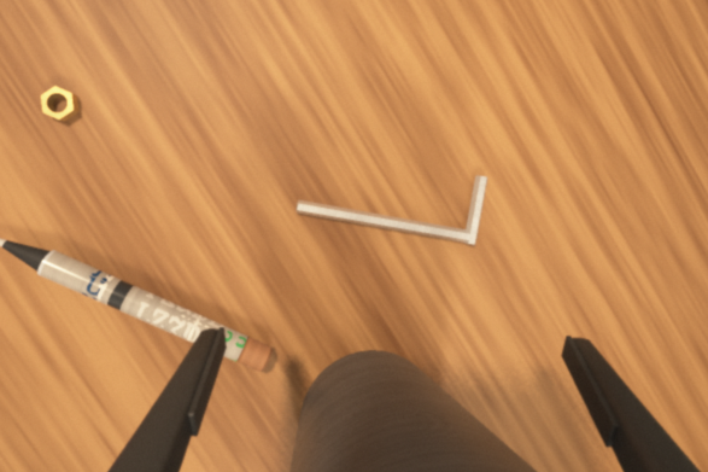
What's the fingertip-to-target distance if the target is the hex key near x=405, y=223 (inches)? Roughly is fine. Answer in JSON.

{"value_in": 3}

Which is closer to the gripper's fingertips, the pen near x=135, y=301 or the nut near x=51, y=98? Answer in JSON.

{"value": "pen"}

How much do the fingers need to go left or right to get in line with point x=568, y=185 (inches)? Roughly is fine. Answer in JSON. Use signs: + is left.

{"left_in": -3}

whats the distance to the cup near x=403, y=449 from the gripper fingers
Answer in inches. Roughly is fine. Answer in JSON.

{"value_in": 1}

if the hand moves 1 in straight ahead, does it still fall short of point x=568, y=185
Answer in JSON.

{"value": true}

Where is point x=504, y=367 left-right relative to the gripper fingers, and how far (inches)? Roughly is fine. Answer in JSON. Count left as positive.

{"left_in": -2}

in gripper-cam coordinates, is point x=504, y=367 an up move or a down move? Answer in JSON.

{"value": "down"}

